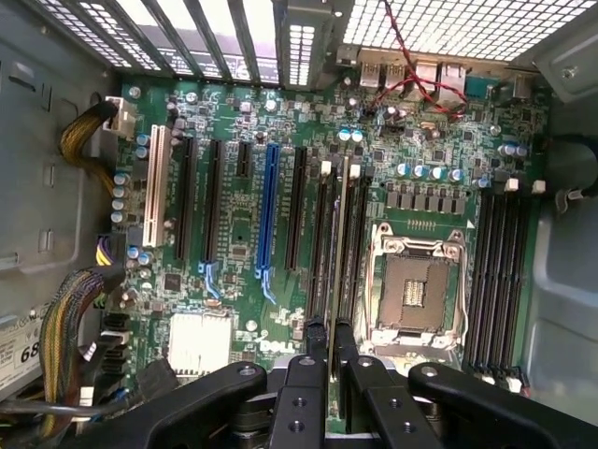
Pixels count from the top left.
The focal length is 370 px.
Length of the straight line joining point (308, 406) and point (435, 194)?
A. 22.9 cm
B. 49.1 cm
C. 10.7 cm
D. 105.4 cm

A

depth from camera for point (69, 378)
A. 20.1 cm
B. 12.2 cm

A

does the camera sit more than 21 cm from point (308, 406)
A. Yes
B. No

B

Is the gap between the camera and point (184, 412) smaller than 5 cm?
A. No
B. Yes

A

I want to know how far point (516, 316) is from the camera.
A. 27.9 cm
B. 45.9 cm

A

For this image, is the camera closer to point (476, 181) or not, when compared with point (58, 150)?
A. Yes
B. No

B

